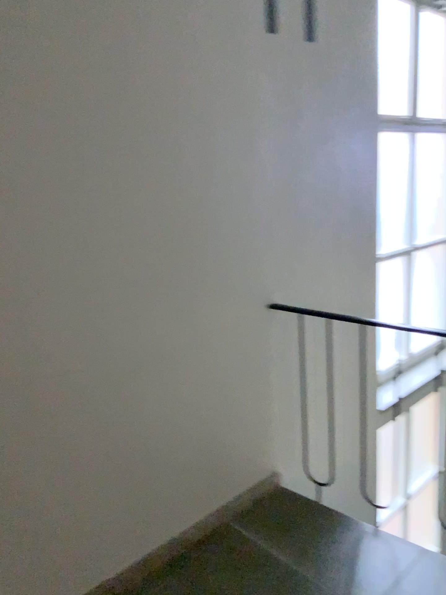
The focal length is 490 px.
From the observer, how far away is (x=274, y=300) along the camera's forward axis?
230 centimetres

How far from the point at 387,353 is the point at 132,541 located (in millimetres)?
2420

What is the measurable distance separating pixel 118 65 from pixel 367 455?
8.40 ft

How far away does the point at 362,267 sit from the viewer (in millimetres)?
2799

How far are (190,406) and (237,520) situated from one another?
23.3 inches

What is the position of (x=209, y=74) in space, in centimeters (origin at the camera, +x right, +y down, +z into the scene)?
(-5, -83, 188)

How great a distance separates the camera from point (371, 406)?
302 cm

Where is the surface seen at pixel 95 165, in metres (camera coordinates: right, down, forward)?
(-0.41, -0.41, 1.60)

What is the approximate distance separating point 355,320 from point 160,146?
1.57 m

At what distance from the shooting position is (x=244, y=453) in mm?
2289

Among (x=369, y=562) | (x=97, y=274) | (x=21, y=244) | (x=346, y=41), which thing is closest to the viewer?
(x=21, y=244)

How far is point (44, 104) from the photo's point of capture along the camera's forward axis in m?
1.46

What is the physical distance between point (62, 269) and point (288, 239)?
112 cm

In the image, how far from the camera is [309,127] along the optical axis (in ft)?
7.60

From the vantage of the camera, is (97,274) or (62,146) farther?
(97,274)

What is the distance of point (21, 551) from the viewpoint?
62.6 inches

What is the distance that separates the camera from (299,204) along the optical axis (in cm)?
234

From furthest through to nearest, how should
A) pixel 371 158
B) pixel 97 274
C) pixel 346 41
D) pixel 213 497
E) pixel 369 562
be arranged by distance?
pixel 371 158, pixel 346 41, pixel 213 497, pixel 369 562, pixel 97 274

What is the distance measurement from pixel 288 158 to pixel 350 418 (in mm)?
1574

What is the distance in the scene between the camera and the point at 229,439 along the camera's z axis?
2211 mm

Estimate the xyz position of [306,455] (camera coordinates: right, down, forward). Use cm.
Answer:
(44, 86, 259)

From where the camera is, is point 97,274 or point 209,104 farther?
point 209,104

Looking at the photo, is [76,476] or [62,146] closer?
[62,146]
